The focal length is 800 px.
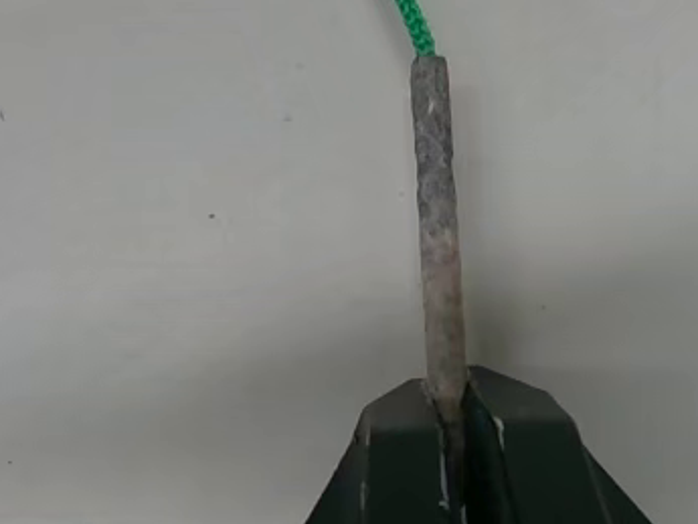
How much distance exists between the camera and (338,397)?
0.334 ft

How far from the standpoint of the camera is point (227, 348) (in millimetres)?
103

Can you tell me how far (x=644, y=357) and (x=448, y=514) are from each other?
4.6cm

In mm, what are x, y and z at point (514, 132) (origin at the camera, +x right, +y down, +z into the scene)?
(21, -16, 102)

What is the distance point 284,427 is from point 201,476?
0.013 metres

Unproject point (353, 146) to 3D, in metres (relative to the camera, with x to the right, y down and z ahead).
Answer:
(0.001, -0.015, 0.106)

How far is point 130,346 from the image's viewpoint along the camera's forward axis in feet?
0.341

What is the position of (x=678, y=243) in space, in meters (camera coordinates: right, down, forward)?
(0.043, -0.002, 0.102)

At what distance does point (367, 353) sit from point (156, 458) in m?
0.031

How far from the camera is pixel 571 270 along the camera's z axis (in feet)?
0.329

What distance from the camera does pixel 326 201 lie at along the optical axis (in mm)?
105

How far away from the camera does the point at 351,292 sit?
0.104 m

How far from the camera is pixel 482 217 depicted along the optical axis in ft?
0.327

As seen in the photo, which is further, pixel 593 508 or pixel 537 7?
pixel 537 7

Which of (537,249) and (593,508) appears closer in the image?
(593,508)

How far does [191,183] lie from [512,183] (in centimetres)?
4.2

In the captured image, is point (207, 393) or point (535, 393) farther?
point (207, 393)

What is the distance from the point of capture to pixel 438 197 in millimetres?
96

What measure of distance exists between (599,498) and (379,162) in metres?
0.055

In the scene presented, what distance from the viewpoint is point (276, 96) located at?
10.7 centimetres
